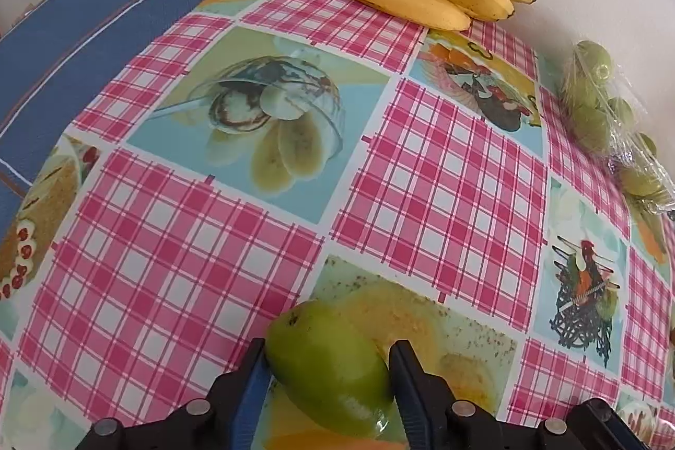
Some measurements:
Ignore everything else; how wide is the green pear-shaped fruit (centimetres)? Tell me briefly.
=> 3.4 centimetres or so.
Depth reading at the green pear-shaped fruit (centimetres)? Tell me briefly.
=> It's roughly 9.6 centimetres from the lens.
